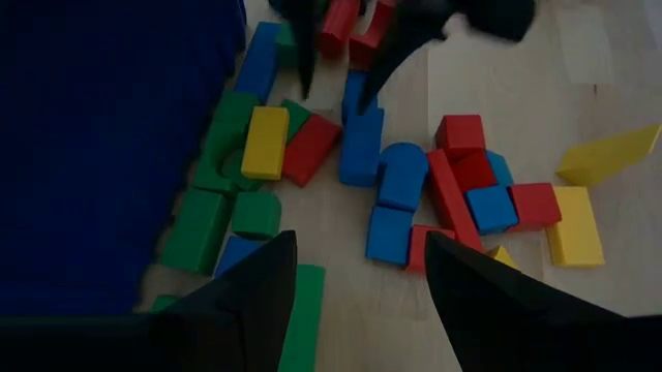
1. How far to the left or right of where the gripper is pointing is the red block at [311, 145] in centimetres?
Left by 2.9 cm.
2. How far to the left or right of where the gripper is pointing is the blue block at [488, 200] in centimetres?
Right by 10.2 cm.
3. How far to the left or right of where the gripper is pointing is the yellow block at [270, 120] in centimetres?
Left by 6.2 cm.
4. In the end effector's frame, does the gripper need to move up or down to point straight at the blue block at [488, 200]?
Down.
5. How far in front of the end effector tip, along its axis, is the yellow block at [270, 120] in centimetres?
18.1 cm.
